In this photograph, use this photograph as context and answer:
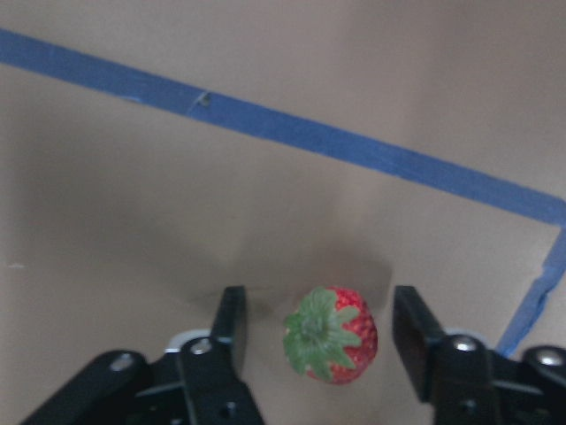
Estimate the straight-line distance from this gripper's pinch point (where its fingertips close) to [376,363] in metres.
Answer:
0.03

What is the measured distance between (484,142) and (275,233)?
0.08m

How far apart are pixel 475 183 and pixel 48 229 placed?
14.9 cm

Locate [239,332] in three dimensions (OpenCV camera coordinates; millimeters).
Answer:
(-17, 40, 138)

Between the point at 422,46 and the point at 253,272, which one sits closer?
the point at 422,46

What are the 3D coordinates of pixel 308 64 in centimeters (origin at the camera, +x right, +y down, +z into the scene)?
(0.6, -4.6, 12.9)

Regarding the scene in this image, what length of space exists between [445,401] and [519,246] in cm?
9.2

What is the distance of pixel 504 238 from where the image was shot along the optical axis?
0.15 m

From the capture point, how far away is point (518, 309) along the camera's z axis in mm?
161

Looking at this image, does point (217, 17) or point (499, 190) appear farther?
point (499, 190)

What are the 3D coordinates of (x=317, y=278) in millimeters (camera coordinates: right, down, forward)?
(10, 25, 154)

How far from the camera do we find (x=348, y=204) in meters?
0.14

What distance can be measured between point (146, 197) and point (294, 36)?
72 mm

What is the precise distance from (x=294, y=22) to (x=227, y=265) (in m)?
0.08

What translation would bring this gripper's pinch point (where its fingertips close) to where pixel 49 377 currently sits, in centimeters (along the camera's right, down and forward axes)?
(-10.7, 2.8, 0.5)

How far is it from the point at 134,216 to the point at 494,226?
128 millimetres

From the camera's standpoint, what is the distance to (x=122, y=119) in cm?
13.2

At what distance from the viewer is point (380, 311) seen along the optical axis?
0.16 metres

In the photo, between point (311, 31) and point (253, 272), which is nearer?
point (311, 31)

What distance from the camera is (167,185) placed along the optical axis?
14.0 centimetres

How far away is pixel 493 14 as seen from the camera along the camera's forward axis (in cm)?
12.6

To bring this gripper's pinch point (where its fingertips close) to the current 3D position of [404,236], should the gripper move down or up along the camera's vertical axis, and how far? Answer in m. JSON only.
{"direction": "up", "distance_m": 0.029}

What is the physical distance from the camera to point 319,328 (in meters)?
0.13

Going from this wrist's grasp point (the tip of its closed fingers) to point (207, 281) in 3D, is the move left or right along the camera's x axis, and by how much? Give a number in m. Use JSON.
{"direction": "left", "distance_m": 0.042}

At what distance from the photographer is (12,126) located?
132 mm
